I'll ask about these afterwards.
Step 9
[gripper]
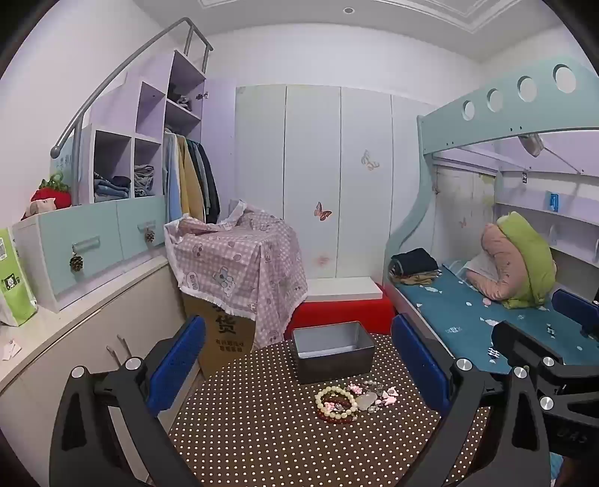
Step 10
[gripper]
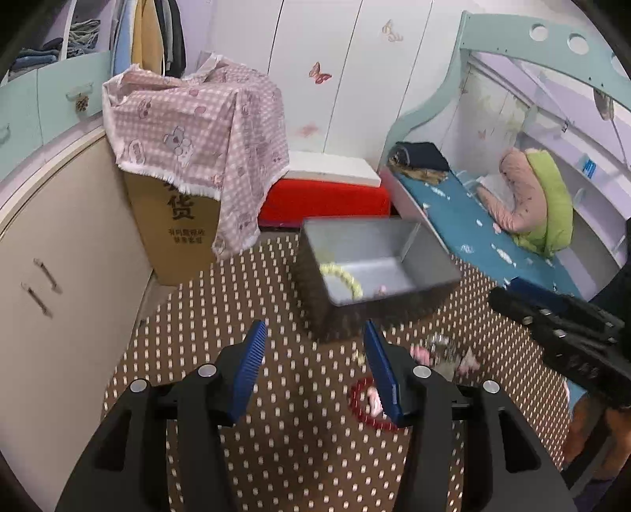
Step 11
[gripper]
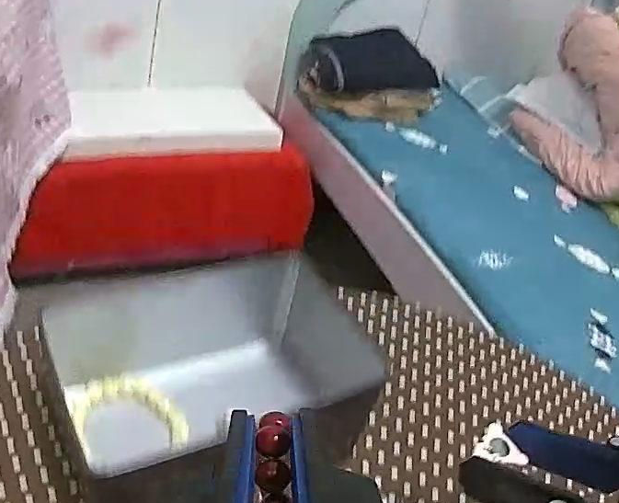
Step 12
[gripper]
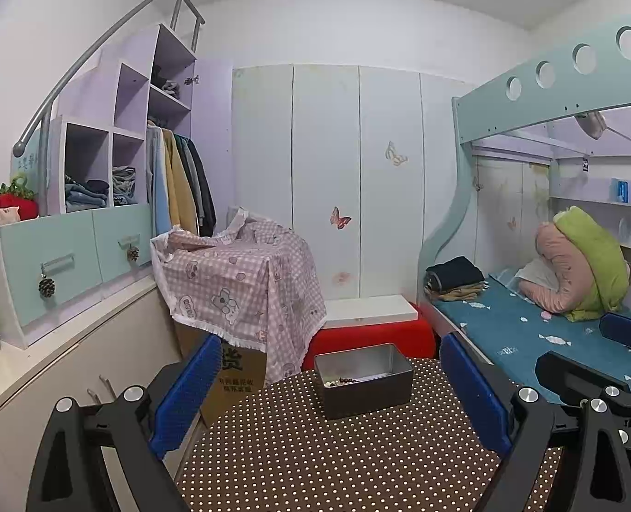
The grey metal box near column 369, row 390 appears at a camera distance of 38 cm.
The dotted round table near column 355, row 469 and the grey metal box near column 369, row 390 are 12 cm apart.
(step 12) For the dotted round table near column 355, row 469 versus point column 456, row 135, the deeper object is point column 456, row 135.
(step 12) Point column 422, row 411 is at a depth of 38 cm.
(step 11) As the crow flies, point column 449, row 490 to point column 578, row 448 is 11 cm.
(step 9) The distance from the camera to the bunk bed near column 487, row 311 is 100 cm.
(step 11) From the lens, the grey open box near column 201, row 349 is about 32 cm away.
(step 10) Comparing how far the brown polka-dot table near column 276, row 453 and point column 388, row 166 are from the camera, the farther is point column 388, row 166.
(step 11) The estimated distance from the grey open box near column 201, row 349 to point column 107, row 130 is 103 cm.
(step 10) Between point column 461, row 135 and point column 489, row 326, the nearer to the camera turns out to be point column 489, row 326.
